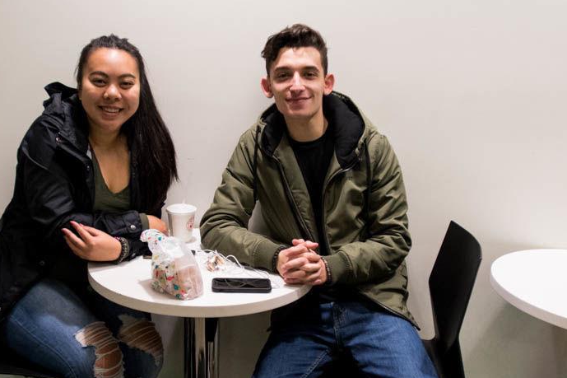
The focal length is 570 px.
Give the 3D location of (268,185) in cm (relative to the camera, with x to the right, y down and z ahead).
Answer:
(-5, -1, 182)

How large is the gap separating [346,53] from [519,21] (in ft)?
1.81

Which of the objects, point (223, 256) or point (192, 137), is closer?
point (223, 256)

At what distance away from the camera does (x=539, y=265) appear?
5.88 feet

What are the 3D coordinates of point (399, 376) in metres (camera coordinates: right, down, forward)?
(0.32, 0.52, 1.57)

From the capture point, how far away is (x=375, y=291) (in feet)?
5.71

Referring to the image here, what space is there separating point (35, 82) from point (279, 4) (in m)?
0.88

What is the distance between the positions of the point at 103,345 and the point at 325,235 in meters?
0.76

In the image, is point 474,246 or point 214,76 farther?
point 214,76

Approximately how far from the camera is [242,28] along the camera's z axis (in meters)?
1.87

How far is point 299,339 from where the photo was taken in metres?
1.69

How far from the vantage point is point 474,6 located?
1838 mm

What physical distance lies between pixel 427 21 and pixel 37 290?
1.49 meters

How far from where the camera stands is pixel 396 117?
193 cm

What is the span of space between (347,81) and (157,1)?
26.9 inches

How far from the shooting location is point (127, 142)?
1.86m

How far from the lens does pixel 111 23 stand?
1880 mm

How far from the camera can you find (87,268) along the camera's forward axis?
5.52ft

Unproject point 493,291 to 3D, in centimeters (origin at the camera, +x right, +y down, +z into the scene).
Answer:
(76, 37, 208)

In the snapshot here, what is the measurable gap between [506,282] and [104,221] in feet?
3.85

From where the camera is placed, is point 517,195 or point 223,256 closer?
point 223,256
